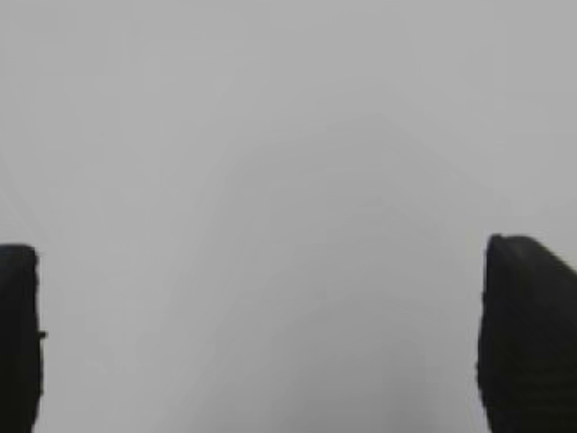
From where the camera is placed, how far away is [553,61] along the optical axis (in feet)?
1.562

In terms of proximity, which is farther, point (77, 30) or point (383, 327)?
point (77, 30)

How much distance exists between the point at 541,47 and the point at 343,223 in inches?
6.58

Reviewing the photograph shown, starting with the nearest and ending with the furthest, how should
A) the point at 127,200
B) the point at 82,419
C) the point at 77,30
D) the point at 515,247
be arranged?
the point at 515,247 → the point at 82,419 → the point at 127,200 → the point at 77,30

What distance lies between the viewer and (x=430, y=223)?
0.418 meters

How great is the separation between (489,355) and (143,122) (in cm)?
33.9

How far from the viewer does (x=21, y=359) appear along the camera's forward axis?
0.111 meters

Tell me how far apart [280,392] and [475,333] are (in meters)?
0.092

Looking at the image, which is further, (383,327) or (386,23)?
(386,23)

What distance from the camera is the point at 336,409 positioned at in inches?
14.59

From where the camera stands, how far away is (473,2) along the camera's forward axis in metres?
0.496

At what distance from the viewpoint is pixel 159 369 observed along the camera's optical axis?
373 millimetres

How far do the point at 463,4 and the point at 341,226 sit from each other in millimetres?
171

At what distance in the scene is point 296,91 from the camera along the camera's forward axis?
453mm

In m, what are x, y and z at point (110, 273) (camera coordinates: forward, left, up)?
(0.393, 0.081, -0.026)

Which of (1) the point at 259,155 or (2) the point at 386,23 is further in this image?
(2) the point at 386,23

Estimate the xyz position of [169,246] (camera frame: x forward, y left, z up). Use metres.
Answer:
(0.402, 0.056, -0.014)

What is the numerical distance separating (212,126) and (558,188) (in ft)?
0.584

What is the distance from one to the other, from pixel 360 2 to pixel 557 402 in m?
0.418

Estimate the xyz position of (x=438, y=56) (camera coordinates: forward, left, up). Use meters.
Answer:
(0.473, -0.084, 0.090)

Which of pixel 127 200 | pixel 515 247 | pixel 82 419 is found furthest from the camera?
pixel 127 200

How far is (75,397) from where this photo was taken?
0.365m

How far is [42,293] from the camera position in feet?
1.267
